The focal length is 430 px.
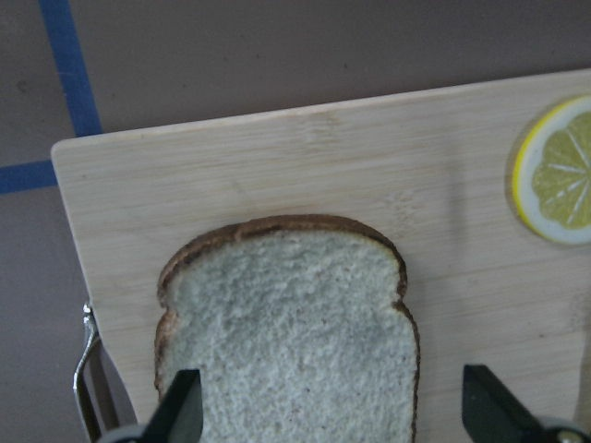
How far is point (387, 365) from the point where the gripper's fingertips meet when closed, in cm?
2.5

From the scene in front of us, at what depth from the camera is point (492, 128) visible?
0.164 m

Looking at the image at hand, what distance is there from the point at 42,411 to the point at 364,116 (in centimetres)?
18.7

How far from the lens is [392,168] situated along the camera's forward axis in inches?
6.43

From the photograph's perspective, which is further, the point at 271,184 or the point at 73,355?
the point at 73,355

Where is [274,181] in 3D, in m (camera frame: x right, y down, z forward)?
(-0.008, -0.015, 0.160)

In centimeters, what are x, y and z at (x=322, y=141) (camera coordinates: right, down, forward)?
(0.9, -2.9, 15.7)

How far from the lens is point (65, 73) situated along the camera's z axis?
15.5 cm

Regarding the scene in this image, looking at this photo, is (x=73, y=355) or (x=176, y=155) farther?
(x=73, y=355)

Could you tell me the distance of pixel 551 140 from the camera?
16.5 cm

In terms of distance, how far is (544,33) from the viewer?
167mm

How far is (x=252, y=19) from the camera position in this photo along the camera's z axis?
0.155 metres

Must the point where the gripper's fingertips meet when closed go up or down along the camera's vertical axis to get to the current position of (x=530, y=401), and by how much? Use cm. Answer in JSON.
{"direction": "down", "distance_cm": 2.7}

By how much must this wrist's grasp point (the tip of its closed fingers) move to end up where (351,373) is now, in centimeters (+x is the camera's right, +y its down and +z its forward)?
(0.9, 0.2, 0.8)

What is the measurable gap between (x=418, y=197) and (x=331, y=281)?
4.8 centimetres

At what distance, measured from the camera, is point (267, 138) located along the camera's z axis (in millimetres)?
155

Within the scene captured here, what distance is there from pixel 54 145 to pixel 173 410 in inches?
3.86

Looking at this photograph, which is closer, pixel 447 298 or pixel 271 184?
pixel 271 184

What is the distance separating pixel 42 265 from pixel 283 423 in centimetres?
11.6

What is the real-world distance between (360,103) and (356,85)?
0.015 m

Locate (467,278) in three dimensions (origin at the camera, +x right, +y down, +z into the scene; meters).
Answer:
(0.071, 0.024, 0.180)

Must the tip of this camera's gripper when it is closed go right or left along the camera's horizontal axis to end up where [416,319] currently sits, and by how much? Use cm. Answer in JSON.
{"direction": "right", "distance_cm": 3.9}

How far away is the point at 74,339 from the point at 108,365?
0.060ft

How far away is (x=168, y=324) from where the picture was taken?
15.7 centimetres

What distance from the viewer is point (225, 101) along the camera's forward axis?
162 mm
